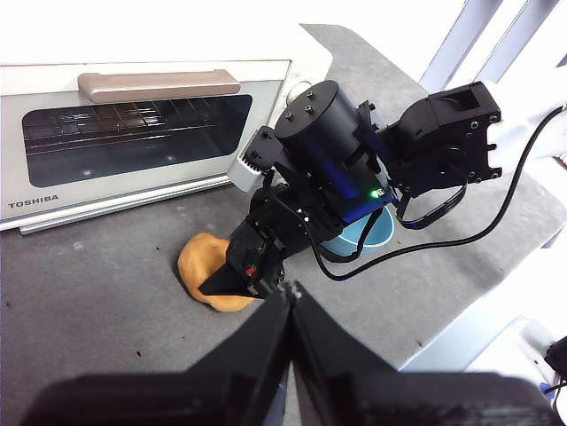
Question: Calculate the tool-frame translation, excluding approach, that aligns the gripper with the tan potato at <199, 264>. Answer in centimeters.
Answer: The alignment correction needed for the tan potato at <199, 264> in the gripper's frame is 9.1 cm to the left and 11.7 cm down.

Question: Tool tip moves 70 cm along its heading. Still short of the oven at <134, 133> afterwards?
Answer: no

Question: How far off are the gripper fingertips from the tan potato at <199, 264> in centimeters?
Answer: Close to 29.2 cm.

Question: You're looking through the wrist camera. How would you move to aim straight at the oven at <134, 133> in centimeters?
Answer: 15.2 cm to the left and 0.6 cm up, roughly.

